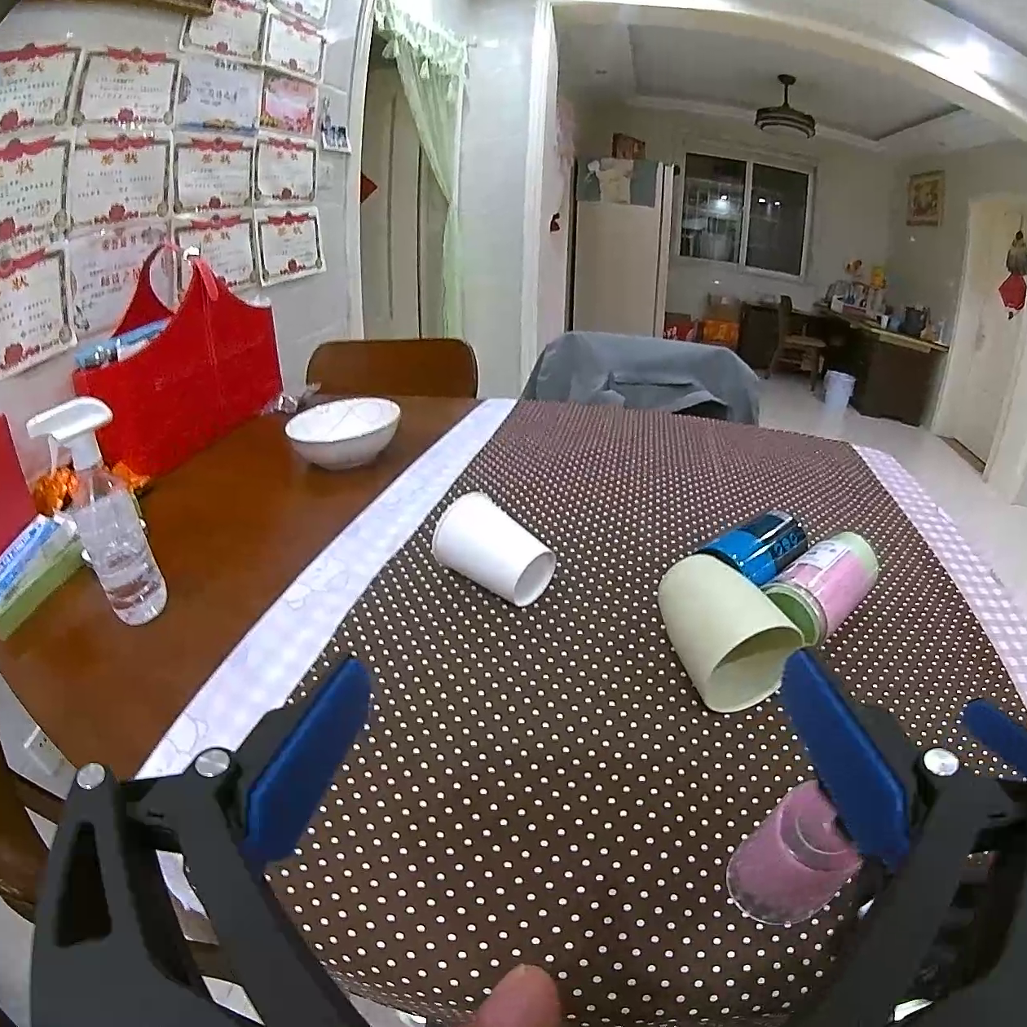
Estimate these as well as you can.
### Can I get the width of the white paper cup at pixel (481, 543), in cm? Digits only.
6.0

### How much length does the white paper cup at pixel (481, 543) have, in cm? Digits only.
10.6

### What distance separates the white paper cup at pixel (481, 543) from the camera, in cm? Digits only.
39.9

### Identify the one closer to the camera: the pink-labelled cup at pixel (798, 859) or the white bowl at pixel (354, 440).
pink-labelled cup

